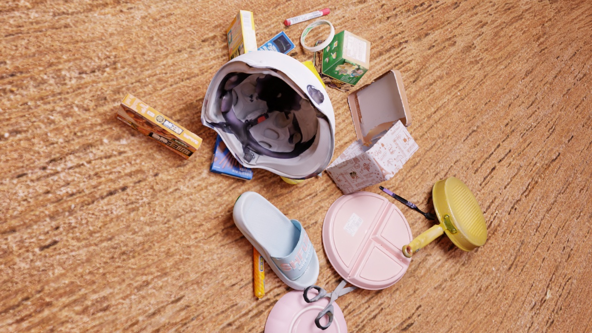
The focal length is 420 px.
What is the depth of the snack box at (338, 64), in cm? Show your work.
Edges: (369, 41), (326, 84)
Real size across the view ~ 14.8 cm
Size in pixels = sqrt((369 - 326)**2 + (84 - 41)**2) = 61 px
Depth = focal length * real size / size in pixels = 420 * 14.8 / 61 = 101.9 cm
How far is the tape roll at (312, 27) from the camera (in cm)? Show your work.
Edges: (300, 35), (334, 35)
Real size across the view ~ 8.0 cm
Size in pixels = 334 - 300 = 34 px
Depth = focal length * real size / size in pixels = 420 * 8.0 / 34 = 98.8 cm
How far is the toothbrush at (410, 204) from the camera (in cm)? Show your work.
Edges: (379, 187), (435, 219)
Real size across the view ~ 16.4 cm
Size in pixels = sqrt((435 - 379)**2 + (219 - 187)**2) = 64 px
Depth = focal length * real size / size in pixels = 420 * 16.4 / 64 = 107.6 cm
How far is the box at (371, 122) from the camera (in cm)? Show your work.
Edges: (398, 71), (345, 194)
Real size across the view ~ 30.5 cm
Size in pixels = sqrt((398 - 345)**2 + (194 - 71)**2) = 134 px
Depth = focal length * real size / size in pixels = 420 * 30.5 / 134 = 95.6 cm
